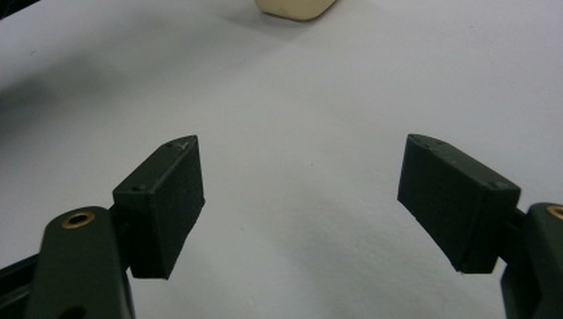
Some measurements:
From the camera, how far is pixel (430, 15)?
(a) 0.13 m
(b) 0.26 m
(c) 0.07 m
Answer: b
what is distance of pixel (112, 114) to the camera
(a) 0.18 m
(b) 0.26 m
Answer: b
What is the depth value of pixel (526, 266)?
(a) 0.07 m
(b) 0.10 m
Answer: a
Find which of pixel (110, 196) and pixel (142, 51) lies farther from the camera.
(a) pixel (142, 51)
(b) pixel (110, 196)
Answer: a
